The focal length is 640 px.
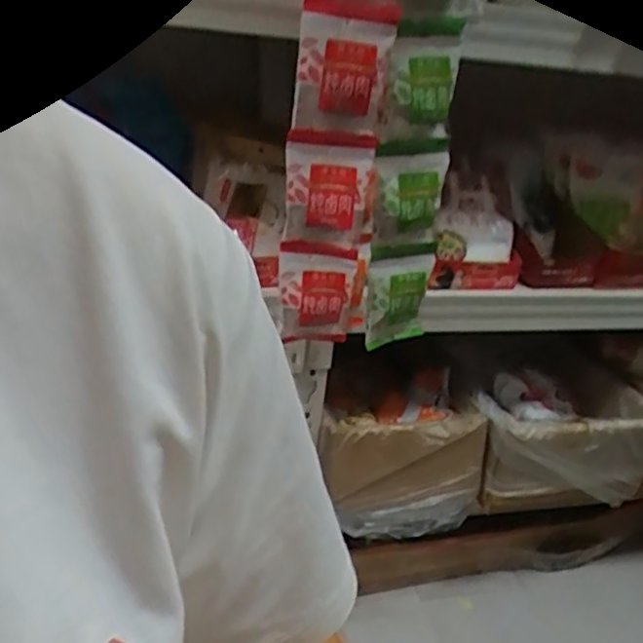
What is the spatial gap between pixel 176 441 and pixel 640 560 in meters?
1.391

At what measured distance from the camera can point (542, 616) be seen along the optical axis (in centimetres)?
114.7

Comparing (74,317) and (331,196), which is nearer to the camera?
(74,317)

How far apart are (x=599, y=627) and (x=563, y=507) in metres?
0.229

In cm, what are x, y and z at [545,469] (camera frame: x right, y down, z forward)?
(35.8, 23.6, 102.8)

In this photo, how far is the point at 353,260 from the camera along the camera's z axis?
72.6 centimetres

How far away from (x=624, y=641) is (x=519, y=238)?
0.730 meters

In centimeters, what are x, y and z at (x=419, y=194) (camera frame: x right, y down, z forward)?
(10.8, -14.1, 71.1)

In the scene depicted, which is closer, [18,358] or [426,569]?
[18,358]

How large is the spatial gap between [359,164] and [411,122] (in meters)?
0.068

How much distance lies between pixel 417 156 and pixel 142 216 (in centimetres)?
55.6

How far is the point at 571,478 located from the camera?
3.451 feet

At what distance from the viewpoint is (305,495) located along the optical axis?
26.4 cm

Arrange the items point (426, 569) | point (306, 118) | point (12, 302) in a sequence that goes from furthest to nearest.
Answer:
point (426, 569) > point (306, 118) > point (12, 302)

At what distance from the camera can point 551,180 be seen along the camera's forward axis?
1067 millimetres

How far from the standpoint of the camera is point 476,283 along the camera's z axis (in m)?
0.968

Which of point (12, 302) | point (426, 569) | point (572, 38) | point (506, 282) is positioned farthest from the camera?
point (426, 569)

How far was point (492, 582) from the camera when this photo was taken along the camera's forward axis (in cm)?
119.4

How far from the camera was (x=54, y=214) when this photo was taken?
169 mm

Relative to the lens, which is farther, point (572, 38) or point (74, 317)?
point (572, 38)

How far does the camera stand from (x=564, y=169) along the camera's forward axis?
1041 mm

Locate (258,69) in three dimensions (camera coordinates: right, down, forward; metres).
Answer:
(-0.101, -0.406, 1.036)

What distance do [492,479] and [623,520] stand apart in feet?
1.312
